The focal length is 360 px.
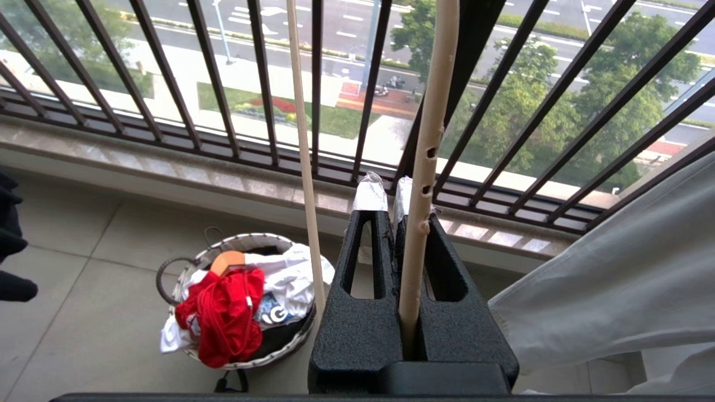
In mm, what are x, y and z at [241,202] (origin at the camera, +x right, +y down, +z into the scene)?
(-389, 6, 1199)

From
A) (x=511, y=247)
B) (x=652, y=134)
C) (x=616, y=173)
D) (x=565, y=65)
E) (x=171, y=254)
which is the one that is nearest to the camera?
(x=565, y=65)

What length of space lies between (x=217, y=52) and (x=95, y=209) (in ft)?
2.95

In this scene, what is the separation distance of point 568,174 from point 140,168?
126.9cm

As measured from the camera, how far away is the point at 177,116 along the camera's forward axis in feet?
3.56

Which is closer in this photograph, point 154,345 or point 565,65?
point 565,65

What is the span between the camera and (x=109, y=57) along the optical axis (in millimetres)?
870

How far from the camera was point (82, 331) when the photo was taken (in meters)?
1.16

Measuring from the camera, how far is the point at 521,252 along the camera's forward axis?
1132mm

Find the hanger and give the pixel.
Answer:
(424, 167)

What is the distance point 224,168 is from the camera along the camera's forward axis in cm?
115.8

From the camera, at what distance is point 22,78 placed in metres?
1.06

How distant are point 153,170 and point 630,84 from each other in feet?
4.11

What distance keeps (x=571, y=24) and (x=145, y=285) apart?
4.548 ft

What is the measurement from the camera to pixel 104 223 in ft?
4.31

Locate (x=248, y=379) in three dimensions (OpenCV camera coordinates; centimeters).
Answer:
(-34.3, 55.1, 112.0)

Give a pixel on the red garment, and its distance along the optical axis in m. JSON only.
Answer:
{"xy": [223, 319], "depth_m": 0.819}

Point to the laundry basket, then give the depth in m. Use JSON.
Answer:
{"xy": [246, 239], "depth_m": 1.003}

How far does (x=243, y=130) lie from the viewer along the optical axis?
1.09 m

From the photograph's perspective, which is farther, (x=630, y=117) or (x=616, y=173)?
(x=616, y=173)
